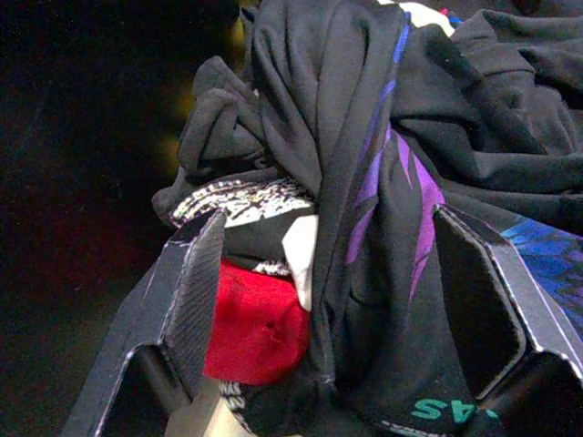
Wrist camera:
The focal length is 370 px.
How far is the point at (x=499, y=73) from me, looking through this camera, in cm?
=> 20.8 cm
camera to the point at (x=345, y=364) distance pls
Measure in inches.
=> 7.3 in
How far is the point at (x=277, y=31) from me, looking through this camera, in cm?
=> 19.3 cm
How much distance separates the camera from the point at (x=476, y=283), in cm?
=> 8.1 cm
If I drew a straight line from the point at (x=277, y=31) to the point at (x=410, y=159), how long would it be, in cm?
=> 9.7 cm
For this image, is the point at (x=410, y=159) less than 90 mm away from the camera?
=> No
